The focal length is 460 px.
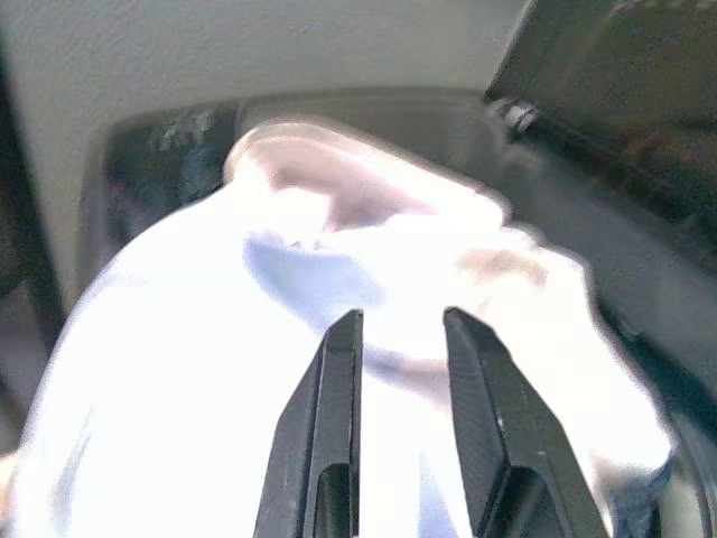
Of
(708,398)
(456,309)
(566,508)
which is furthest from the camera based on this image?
(708,398)

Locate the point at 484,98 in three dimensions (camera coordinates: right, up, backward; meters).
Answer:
(0.138, 0.181, -0.491)

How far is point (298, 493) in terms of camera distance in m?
0.063

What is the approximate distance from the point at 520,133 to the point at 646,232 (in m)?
0.157

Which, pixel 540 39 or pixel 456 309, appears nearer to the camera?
pixel 456 309

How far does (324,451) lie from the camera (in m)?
0.067

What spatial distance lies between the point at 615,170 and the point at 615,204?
0.035m

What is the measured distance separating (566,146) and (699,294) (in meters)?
0.173

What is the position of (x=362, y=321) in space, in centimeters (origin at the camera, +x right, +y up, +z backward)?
(0.1, -1.3, -10.0)

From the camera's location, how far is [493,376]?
0.268 ft

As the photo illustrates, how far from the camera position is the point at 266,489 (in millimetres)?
67

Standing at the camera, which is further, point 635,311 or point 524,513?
point 635,311

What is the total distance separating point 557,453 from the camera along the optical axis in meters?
0.069

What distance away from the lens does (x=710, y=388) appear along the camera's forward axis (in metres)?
0.319

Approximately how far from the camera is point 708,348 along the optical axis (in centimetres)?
32.1

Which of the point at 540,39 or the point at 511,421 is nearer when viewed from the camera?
the point at 511,421

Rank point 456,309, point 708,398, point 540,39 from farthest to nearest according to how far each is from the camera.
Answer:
point 540,39, point 708,398, point 456,309

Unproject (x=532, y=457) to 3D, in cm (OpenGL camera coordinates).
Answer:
(2.6, -2.9, -6.7)

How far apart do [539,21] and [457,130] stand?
0.429 ft

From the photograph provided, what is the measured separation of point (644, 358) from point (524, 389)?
345 millimetres

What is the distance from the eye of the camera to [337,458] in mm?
67

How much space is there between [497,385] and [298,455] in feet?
0.119

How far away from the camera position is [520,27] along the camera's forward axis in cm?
47.0
